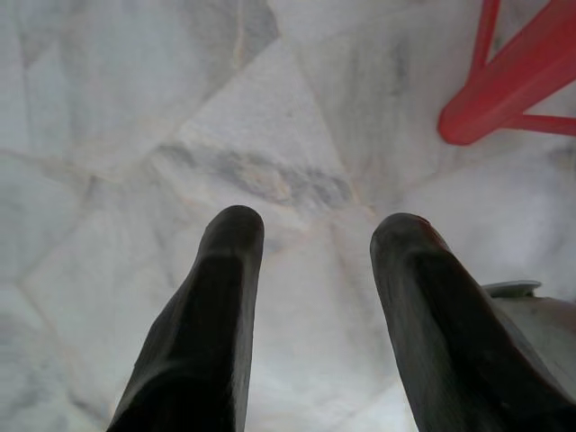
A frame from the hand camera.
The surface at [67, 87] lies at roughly 78.3 cm from the camera.
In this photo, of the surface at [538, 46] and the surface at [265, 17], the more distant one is the surface at [265, 17].
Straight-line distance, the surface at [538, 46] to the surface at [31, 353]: 101.1 cm.
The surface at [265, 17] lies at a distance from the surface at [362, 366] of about 66.0 cm.
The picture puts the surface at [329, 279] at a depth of 64.7 cm.
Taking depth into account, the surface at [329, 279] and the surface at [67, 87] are 69.1 cm apart.
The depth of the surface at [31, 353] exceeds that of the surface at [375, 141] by 12.2 cm.
